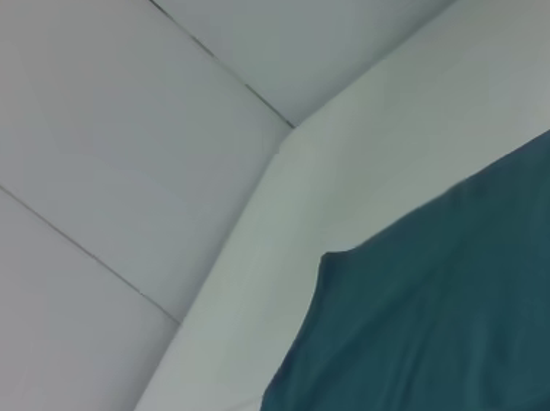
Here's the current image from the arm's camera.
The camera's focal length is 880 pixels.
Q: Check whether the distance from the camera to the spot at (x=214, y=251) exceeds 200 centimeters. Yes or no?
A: No.
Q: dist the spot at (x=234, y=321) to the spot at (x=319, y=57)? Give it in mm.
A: 470 millimeters.
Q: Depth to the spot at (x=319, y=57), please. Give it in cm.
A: 128.4 centimeters.
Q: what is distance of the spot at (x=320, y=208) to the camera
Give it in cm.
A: 101.5 centimeters.
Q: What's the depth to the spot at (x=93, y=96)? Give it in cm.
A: 121.5 centimeters.
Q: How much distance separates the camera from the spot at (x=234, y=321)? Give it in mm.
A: 985 millimeters.
